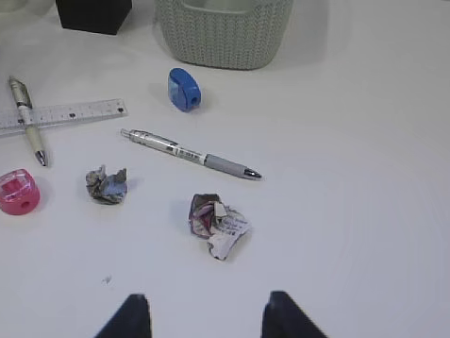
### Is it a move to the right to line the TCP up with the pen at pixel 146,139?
no

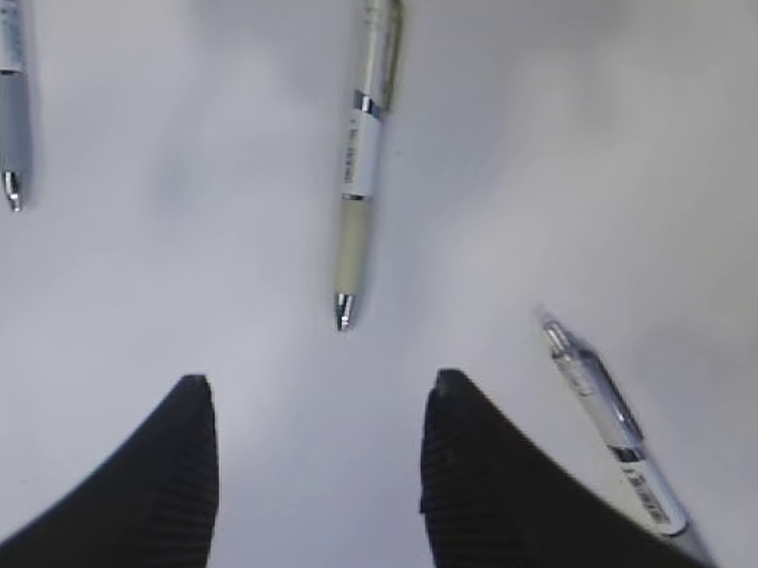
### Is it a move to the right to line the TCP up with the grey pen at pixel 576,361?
yes

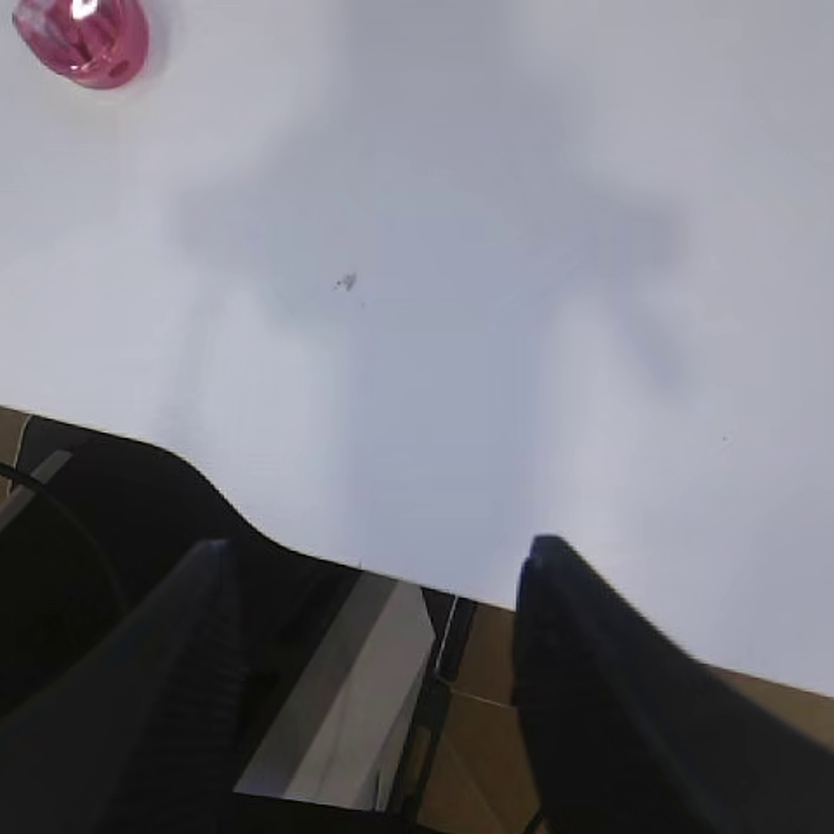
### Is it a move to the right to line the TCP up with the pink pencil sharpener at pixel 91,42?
no

